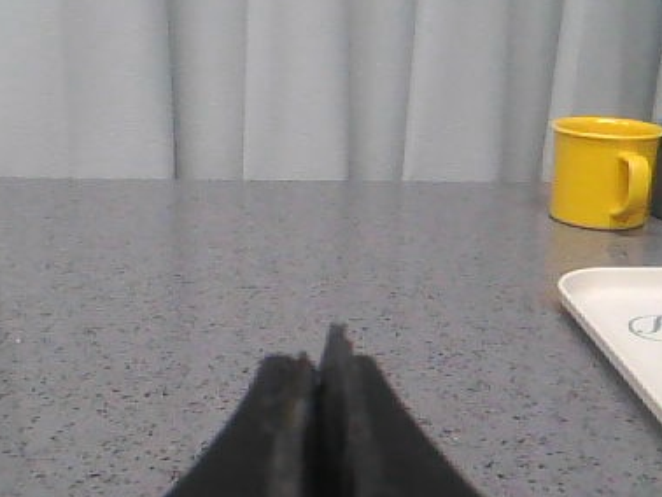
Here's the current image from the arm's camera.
Depth order question: does the point at (30,413) come after the point at (272,489) going away from the camera? -> Yes.
Depth check: which is nearer the camera, the point at (6,189) or the point at (466,438)? -> The point at (466,438).
Which is more close to camera, the point at (594,195) or the point at (384,39)? -> The point at (594,195).
